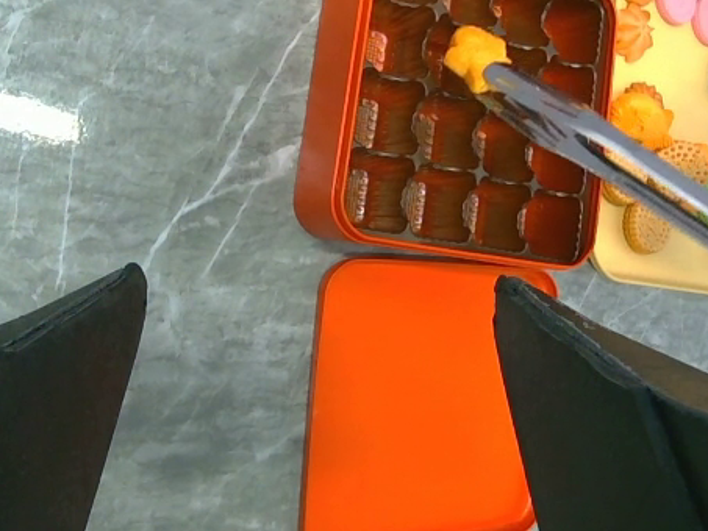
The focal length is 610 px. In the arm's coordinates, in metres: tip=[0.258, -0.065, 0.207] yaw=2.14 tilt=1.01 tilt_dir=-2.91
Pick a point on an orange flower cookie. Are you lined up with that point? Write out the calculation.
Orange flower cookie: pixel (633, 36)
Spot straight below the gripper: (157, 259)
Error right in the picture ≈ 0.350 m
Error up in the picture ≈ 0.172 m
Picture right, in the arm's axes = (cos(yaw), sin(yaw)) = (cos(2.14), sin(2.14)) = (-0.539, 0.842)
Picture up, in the arm's axes = (-sin(yaw), cos(yaw)) = (-0.842, -0.539)
Move = error right × picture right + error up × picture up = 0.350 × (-0.539, 0.842) + 0.172 × (-0.842, -0.539) = (-0.333, 0.202) m
Goal = tip + move = (0.258, -0.065) + (-0.333, 0.202) = (-0.075, 0.137) m
Length of the move = √((-0.333)² + 0.202²) = 0.389 m
Lined up (within 0.02 m)? 0.389 ≥ 0.02, so no
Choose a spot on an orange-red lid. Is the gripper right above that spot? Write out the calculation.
Orange-red lid: pixel (414, 467)
Spot straight below the gripper: (157, 259)
Error right in the picture ≈ 0.166 m
Error up in the picture ≈ -0.135 m
Picture right, in the arm's axes = (cos(yaw), sin(yaw)) = (cos(2.14), sin(2.14)) = (-0.539, 0.842)
Picture up, in the arm's axes = (-sin(yaw), cos(yaw)) = (-0.842, -0.539)
Move = error right × picture right + error up × picture up = 0.166 × (-0.539, 0.842) + (-0.135) × (-0.842, -0.539) = (0.024, 0.213) m
Goal = tip + move = (0.258, -0.065) + (0.024, 0.213) = (0.282, 0.148) m
Length of the move = √(0.024² + 0.213²) = 0.214 m
Lined up (within 0.02 m)? 0.214 ≥ 0.02, so no
